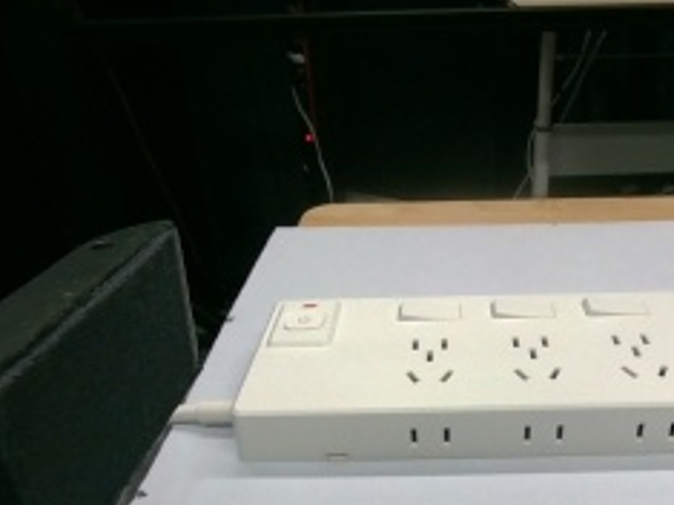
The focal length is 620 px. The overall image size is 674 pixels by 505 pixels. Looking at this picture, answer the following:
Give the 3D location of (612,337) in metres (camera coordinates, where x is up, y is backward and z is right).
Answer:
(-0.038, -0.263, 0.123)

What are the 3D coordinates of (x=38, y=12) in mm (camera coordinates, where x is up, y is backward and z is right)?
(400, -1147, -491)

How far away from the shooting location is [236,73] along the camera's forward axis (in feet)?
4.446

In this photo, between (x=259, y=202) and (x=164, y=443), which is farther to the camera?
(x=259, y=202)

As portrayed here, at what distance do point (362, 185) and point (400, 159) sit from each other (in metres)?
0.157

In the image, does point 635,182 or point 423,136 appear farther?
point 423,136

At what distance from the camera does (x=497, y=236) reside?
429 millimetres

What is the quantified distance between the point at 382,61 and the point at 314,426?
5.906 feet

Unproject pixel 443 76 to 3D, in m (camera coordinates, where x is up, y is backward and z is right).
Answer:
(0.534, -1.876, 0.325)

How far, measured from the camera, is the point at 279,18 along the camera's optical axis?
105.3cm

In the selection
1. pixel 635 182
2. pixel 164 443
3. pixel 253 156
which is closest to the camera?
pixel 164 443

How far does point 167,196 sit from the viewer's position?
1.352m

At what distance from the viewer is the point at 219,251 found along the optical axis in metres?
1.467

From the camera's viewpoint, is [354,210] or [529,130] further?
[529,130]

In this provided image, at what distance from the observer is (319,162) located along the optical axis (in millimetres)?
1961

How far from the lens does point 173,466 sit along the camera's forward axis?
261 mm

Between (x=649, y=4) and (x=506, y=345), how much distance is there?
37.80 inches

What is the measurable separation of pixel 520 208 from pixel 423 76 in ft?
4.836

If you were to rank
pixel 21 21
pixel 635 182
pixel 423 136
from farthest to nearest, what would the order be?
pixel 423 136, pixel 635 182, pixel 21 21

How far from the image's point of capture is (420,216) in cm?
51.6

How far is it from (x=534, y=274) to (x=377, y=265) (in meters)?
0.101

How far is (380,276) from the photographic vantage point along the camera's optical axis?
392mm

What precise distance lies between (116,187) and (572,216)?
1.051m
